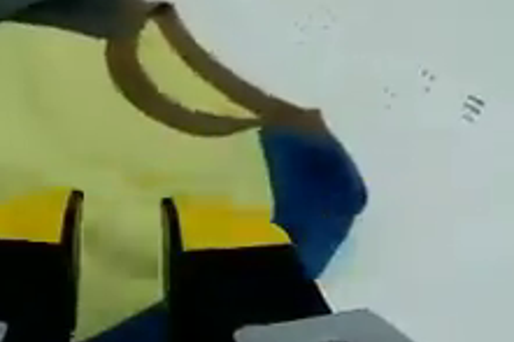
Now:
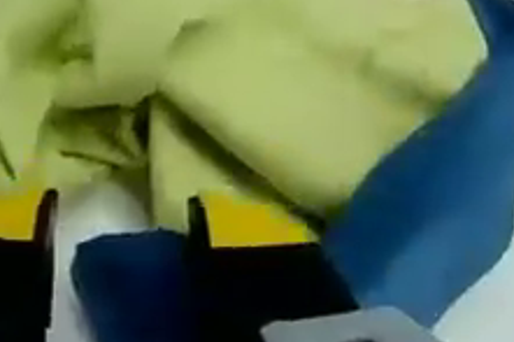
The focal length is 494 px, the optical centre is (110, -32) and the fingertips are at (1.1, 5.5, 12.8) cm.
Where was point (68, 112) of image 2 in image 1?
out of view
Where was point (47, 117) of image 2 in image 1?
out of view
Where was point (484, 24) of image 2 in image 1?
[277, 177]
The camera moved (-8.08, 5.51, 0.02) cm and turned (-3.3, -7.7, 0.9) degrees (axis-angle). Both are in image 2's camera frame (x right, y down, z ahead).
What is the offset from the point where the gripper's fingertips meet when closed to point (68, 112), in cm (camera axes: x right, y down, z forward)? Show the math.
Match in image 1: out of view, so can't triangulate
Estimated depth ≈ 17.4 cm
Right of the camera ≈ -1.5 cm
Down from the camera ≈ 5.3 cm
From the fingertips = (right, down, depth) - fingertips = (-1.5, 5.3, 17.4) - (1.1, 5.5, 12.8) = (-2.6, -0.2, 4.6) cm
Between the fingers? no
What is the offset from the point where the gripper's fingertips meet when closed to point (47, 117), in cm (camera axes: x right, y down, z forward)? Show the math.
Match in image 1: out of view, so can't triangulate
Estimated depth ≈ 17.0 cm
Right of the camera ≈ -2.3 cm
Down from the camera ≈ 5.3 cm
From the fingertips = (right, down, depth) - fingertips = (-2.3, 5.3, 17.0) - (1.1, 5.5, 12.8) = (-3.4, -0.2, 4.2) cm
Between the fingers? no
